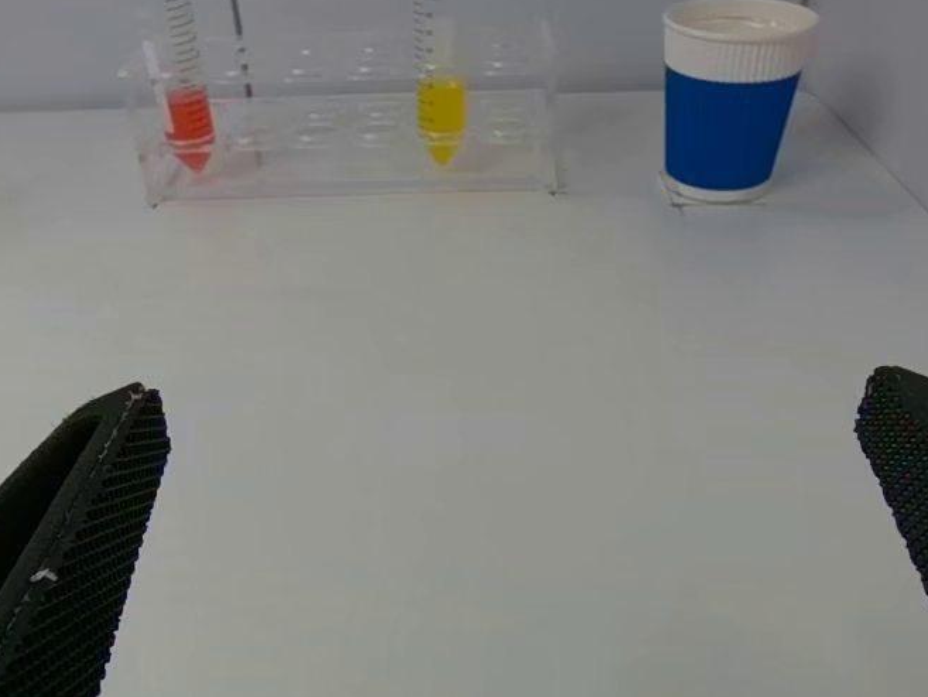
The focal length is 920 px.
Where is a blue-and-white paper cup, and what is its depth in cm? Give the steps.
Pixel: (739, 37)
Endpoints: (665, 100), (791, 100)
Size in the image = 791 - 665 = 126 px
Physical size ≈ 6.3 cm
Distance from the camera = focal length * physical size / size in the image = 920 * 6.3 / 126 = 46.0 cm
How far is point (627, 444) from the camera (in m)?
0.342
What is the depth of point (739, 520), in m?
0.309
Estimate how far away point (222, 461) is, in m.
0.342
